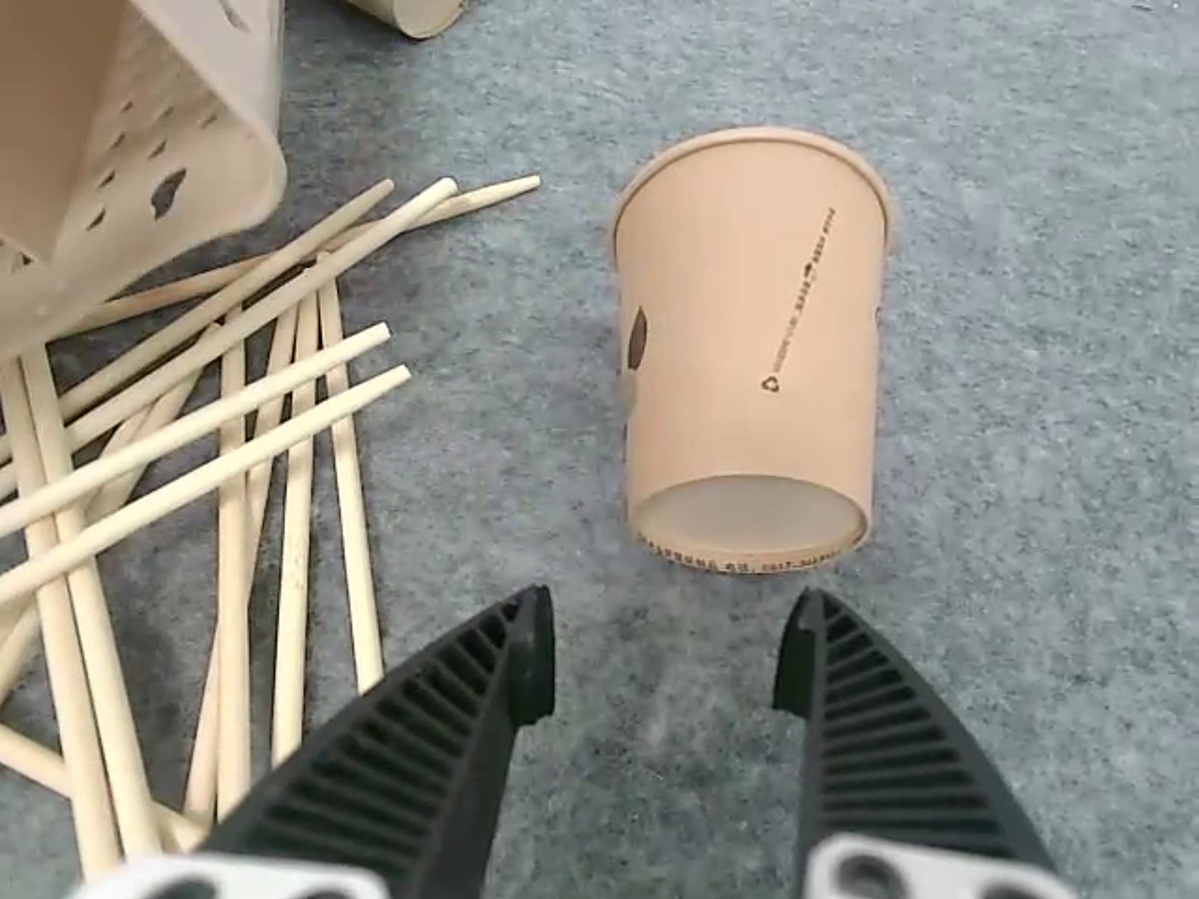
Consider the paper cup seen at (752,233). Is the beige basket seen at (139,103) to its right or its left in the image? Left.
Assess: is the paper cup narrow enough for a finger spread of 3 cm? Nope.
